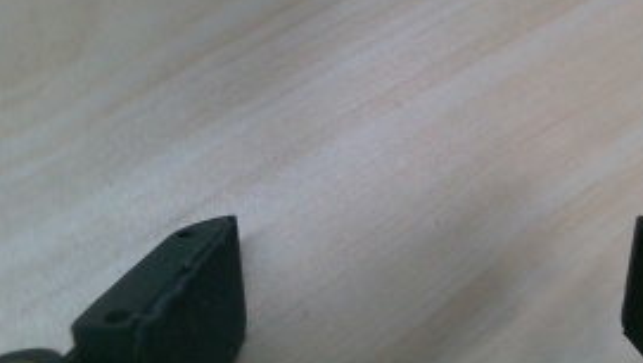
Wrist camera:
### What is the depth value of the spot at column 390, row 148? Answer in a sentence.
It's roughly 12.2 centimeters from the lens.

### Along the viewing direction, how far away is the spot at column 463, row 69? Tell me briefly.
13.2 centimeters from the camera.

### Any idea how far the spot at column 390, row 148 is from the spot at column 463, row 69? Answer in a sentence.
My estimate is 3.1 centimeters.

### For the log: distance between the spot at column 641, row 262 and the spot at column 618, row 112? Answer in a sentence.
I get 6.7 centimeters.

